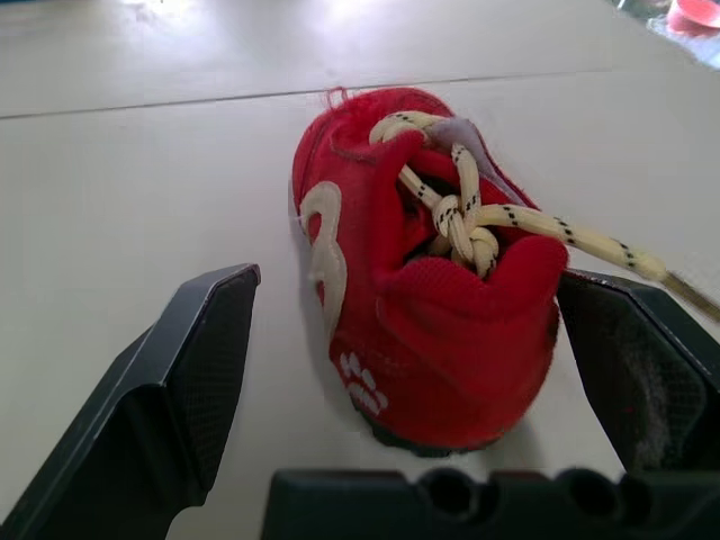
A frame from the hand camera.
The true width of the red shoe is 0.053 m.
